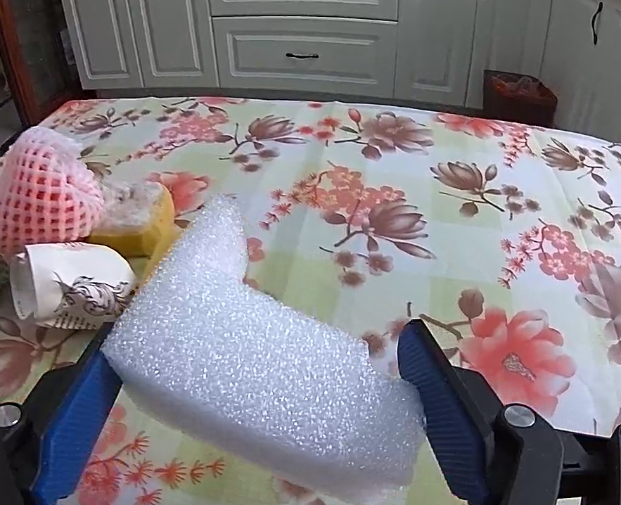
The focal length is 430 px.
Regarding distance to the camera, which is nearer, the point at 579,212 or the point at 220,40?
the point at 579,212

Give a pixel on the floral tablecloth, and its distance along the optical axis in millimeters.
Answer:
(471, 247), 297 millimeters

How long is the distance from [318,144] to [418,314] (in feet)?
0.668

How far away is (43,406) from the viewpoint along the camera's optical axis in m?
0.070

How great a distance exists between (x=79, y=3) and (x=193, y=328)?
205.7cm

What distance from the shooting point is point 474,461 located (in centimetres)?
7.0

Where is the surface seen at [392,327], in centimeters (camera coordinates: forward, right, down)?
(25.0, 4.9, 4.4)

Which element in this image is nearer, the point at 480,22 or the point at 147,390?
the point at 147,390

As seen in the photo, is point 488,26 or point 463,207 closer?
point 463,207

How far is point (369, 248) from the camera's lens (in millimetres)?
297

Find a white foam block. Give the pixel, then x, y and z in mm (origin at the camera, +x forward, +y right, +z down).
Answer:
[252, 359], at (100, -13, 25)

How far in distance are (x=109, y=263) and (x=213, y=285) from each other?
0.533ft

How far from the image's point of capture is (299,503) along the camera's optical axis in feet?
0.583

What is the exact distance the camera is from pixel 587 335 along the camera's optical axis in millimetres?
238

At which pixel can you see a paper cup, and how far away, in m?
[69,283], 0.214 m

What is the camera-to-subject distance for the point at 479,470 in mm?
68

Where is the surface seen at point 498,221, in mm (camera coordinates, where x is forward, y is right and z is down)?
(317, 148, -22)

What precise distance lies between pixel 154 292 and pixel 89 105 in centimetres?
49.7

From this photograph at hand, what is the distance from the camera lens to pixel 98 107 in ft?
1.584

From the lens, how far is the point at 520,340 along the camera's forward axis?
0.786 feet
